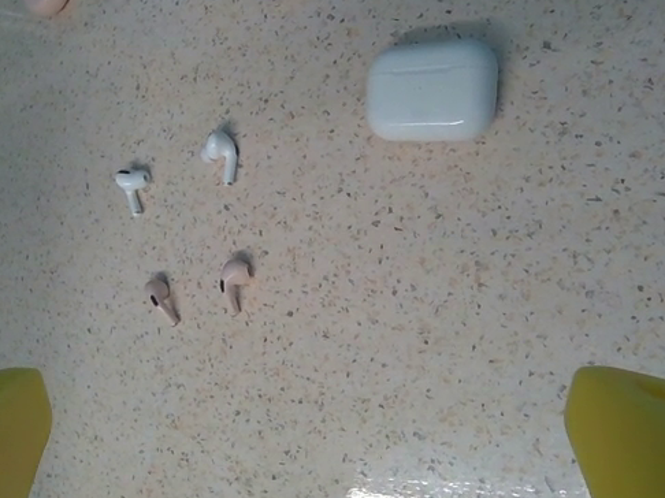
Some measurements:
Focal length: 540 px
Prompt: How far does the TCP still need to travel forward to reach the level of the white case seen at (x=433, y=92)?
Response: ~16.1cm

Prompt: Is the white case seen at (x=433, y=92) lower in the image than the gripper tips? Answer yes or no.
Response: no

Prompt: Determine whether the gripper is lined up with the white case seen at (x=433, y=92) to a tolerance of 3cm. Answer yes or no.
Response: no

